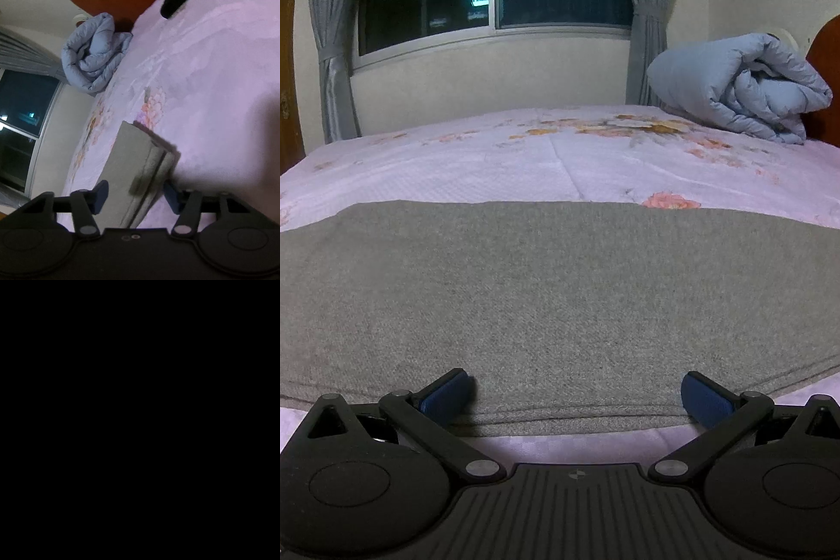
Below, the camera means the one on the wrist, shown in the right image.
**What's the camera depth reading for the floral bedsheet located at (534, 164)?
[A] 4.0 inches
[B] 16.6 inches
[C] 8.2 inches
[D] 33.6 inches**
[B] 16.6 inches

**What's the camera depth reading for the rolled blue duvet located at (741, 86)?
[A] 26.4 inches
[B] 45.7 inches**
[A] 26.4 inches

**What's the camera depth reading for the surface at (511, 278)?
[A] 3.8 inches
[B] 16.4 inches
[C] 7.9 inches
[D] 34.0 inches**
[C] 7.9 inches

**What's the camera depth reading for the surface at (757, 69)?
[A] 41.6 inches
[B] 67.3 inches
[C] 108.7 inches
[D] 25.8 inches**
[D] 25.8 inches

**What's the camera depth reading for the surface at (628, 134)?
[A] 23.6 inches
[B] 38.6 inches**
[A] 23.6 inches

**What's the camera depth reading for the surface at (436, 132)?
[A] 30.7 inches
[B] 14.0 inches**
[A] 30.7 inches

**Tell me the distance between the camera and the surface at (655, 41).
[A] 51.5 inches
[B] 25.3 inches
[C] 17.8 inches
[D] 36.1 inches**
[A] 51.5 inches

